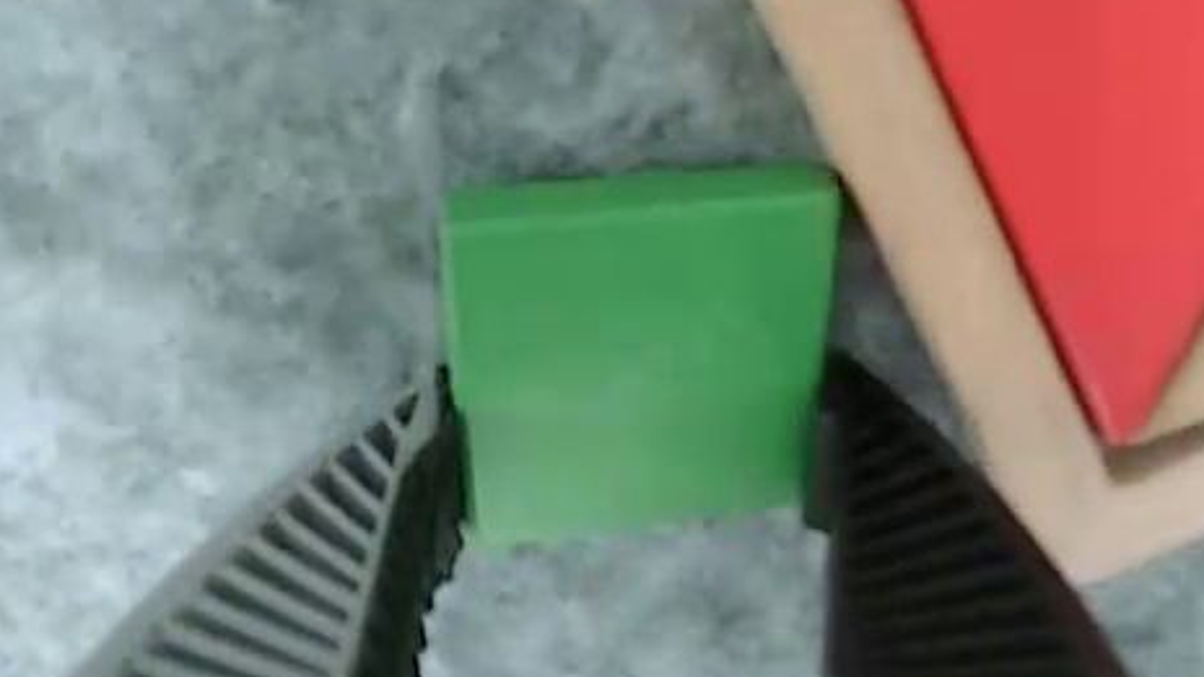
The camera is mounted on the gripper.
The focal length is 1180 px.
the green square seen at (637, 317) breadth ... 33 millimeters
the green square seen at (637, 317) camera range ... 104 millimeters
